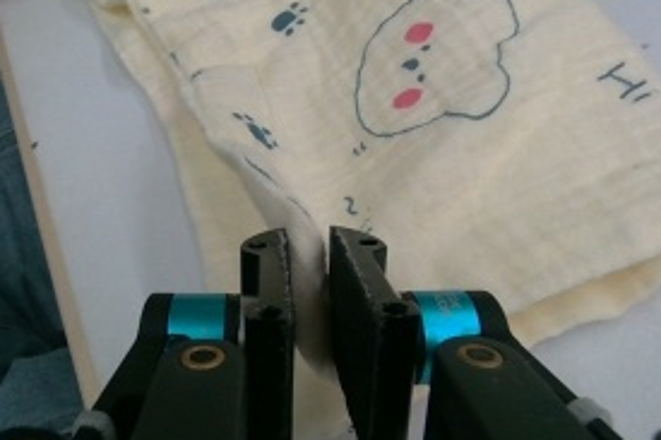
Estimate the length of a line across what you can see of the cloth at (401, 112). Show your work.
Actual size ~ 15.2 cm
Endpoints: (190, 208), (606, 20)
Apparent size = sqrt((606 - 190)**2 + (208 - 20)**2) = 457 px
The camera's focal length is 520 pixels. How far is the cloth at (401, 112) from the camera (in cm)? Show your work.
Distance from the camera = focal length * actual size / apparent size = 520 * 15.2 / 457 = 17.3 cm
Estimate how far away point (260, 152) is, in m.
0.169
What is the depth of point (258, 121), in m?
0.180
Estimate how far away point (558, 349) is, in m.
0.123
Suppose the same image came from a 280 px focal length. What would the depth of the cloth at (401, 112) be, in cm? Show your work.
Distance from the camera = focal length * actual size / apparent size = 280 * 15.2 / 457 = 9.3 cm
